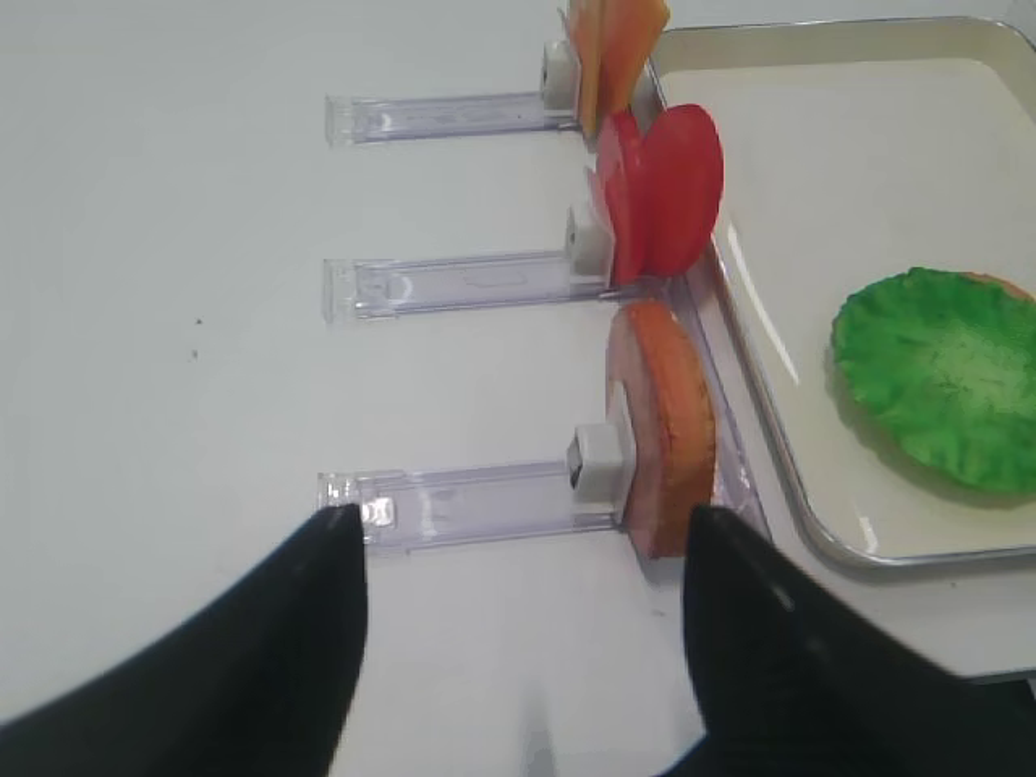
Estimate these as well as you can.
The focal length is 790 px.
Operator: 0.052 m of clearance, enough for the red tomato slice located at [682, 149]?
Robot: Yes.
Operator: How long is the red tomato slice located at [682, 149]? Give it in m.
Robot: 0.078 m.
